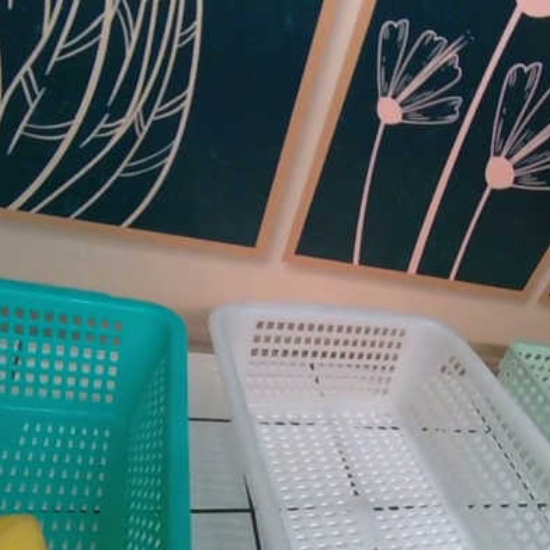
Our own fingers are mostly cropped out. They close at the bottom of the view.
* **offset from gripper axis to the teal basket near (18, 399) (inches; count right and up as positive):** [-10, -7]
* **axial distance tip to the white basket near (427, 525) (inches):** 12
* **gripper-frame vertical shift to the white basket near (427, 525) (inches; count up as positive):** -12
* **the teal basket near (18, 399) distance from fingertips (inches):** 17
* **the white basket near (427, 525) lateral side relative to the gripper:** right
